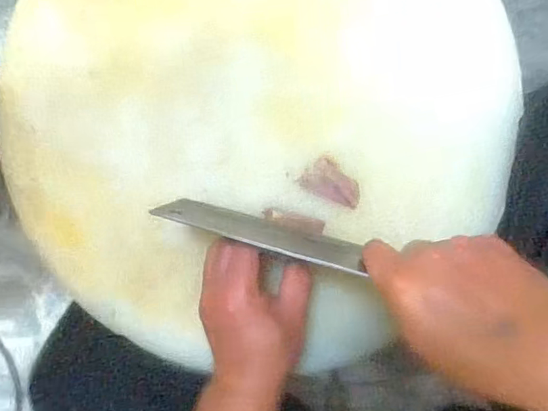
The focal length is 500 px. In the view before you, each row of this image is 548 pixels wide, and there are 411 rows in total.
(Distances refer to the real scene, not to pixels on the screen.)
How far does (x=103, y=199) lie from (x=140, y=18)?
7.06 inches

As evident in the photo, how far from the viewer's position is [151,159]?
47.8 cm

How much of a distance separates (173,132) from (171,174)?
0.041 meters

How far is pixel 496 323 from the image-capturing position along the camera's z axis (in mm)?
284

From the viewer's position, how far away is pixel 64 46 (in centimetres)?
47.1

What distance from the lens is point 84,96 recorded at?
1.558ft

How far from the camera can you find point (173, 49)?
0.477m

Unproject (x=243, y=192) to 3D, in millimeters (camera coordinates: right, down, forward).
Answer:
(-29, -14, 467)

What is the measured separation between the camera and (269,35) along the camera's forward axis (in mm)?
464

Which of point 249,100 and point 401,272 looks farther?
point 249,100

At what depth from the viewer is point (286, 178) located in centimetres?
46.3

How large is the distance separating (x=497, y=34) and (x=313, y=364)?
332 millimetres

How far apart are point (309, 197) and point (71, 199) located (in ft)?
0.744

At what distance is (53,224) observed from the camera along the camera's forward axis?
1.566 feet

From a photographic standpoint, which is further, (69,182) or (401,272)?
(69,182)

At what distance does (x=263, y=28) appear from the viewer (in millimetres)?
466

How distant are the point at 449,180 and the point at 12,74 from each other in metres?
0.418

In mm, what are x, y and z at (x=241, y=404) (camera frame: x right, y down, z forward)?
(-25, 150, 382)

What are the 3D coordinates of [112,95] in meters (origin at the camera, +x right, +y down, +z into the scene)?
(-0.156, -0.107, 0.479)

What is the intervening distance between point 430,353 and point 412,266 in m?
0.051
